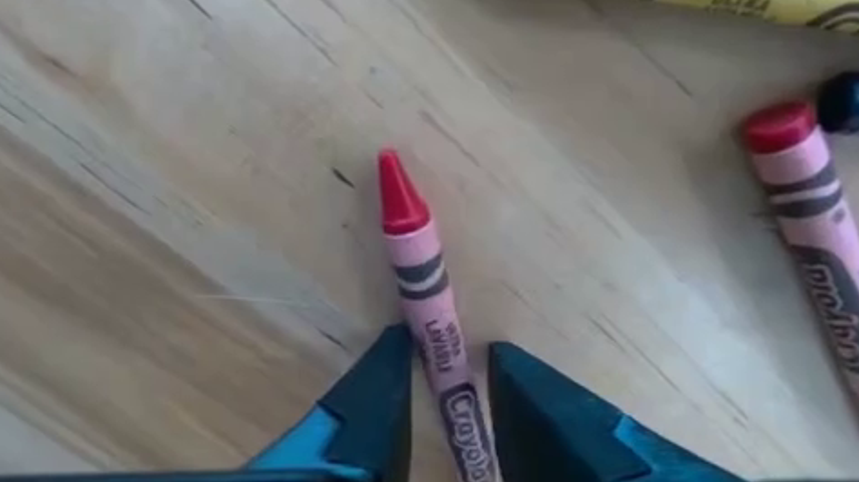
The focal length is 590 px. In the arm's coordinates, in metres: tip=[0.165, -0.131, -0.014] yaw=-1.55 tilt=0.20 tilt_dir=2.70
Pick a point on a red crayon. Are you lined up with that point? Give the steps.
Red crayon: pixel (426, 298)
Where the gripper would land: (466, 361)
Offset right in the picture ≈ -0.007 m
Offset up in the picture ≈ 0.017 m
Picture right, in the arm's axes = (cos(yaw), sin(yaw)) = (cos(-1.55), sin(-1.55)) = (0.021, -1.000)
Picture up, in the arm's axes = (-sin(yaw), cos(yaw)) = (1.000, 0.021)
Move = offset right × picture right + offset up × picture up = -0.007 × (0.021, -1.000) + 0.017 × (1.000, 0.021) = (0.017, 0.007) m
Target = tip + move = (0.165, -0.131) + (0.017, 0.007) = (0.182, -0.124) m
Distance to move = √(0.017² + 0.007²) = 0.018 m
Lined up (within 0.02 m)? 0.018 < 0.02, so yes
